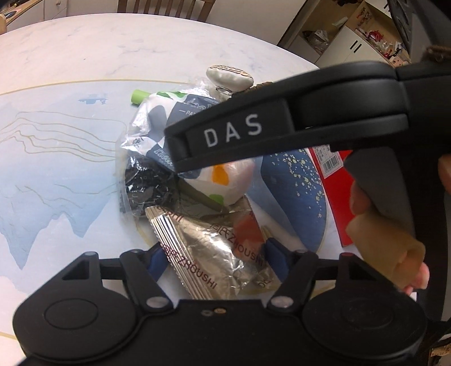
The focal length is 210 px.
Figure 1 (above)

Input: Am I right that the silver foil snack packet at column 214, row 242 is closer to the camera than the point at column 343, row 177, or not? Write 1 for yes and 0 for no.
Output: 1
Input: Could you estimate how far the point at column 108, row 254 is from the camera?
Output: approximately 5.6 inches
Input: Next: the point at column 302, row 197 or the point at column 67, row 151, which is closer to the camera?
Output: the point at column 67, row 151
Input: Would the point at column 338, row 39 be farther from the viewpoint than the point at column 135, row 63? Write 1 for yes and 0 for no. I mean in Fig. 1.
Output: 1
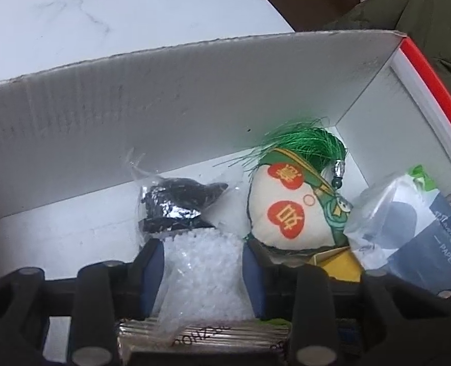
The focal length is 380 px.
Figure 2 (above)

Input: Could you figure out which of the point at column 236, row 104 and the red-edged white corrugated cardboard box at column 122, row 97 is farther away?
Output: the point at column 236, row 104
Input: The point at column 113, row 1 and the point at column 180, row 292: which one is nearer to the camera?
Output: the point at column 180, row 292
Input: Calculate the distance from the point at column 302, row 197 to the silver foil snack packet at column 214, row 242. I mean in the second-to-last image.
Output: approximately 6.3 inches
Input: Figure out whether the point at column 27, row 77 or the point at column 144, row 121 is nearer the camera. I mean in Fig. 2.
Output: the point at column 27, row 77
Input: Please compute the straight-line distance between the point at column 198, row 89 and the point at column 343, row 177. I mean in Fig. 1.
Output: approximately 8.5 inches
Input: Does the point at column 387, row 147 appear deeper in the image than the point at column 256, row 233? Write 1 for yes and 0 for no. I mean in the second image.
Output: 1
